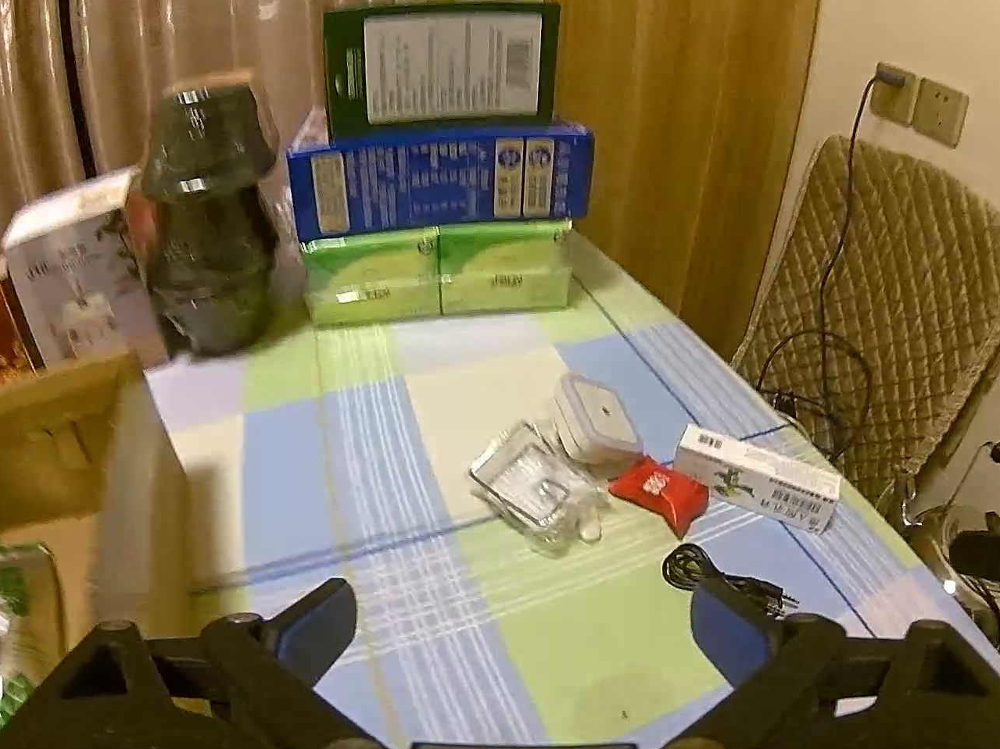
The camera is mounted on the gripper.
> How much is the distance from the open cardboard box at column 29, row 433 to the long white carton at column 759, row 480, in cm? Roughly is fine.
Roughly 53 cm in a straight line.
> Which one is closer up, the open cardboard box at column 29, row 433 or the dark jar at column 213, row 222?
Closer: the open cardboard box
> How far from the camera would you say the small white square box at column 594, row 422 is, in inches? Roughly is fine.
I'd estimate 16 in.
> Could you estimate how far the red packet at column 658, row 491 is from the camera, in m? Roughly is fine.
Its depth is about 0.39 m.
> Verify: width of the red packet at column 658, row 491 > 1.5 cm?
Yes
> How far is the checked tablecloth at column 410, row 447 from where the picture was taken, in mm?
Estimated at 445 mm.
